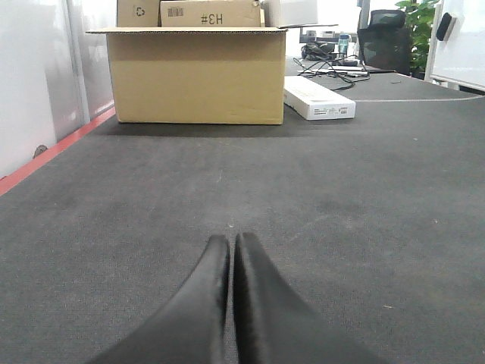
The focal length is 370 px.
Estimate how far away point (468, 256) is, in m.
0.430
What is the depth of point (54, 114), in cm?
86.7
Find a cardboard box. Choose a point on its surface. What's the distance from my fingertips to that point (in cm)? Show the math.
Where the fingertips would meet: at (236, 259), depth ≈ 12.0 cm
Cardboard box: at (197, 73), depth ≈ 96.7 cm
Forward = object depth − fingertip depth = 96.7 − 12.0 = 84.7 cm
Right of the fingertips ≈ -10.0 cm
Down from the fingertips ≈ -26.9 cm
Total distance = √(forward² + right² + down²) = √(84.7² + (-10.0)² + (-26.9)²) = 89.4 cm
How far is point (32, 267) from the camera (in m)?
0.398
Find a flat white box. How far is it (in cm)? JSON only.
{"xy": [318, 98], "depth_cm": 110.5}
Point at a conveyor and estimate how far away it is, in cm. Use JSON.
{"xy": [364, 212], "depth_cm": 53.0}
